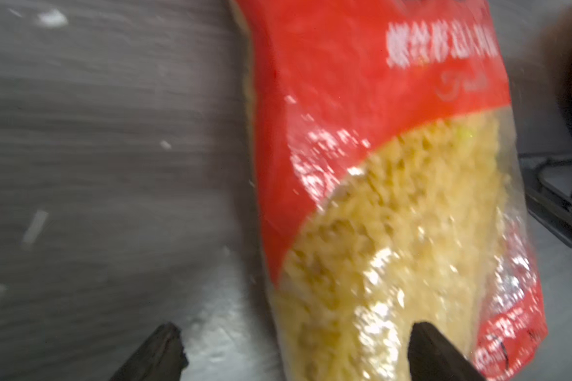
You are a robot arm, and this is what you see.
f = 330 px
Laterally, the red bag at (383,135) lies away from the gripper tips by 0.034 m right.
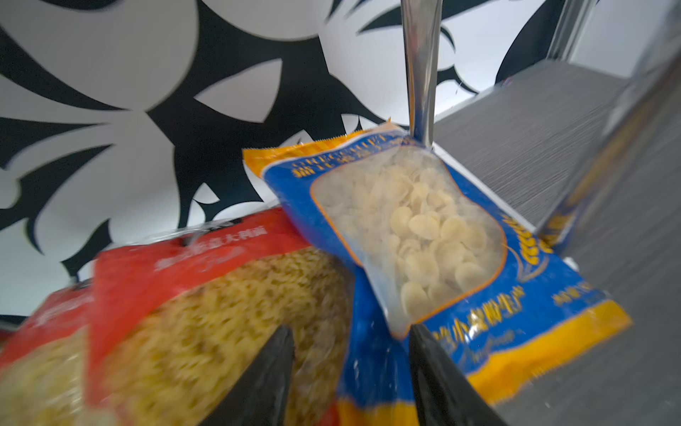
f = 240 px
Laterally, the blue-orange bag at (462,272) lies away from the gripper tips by 0.065 m right.
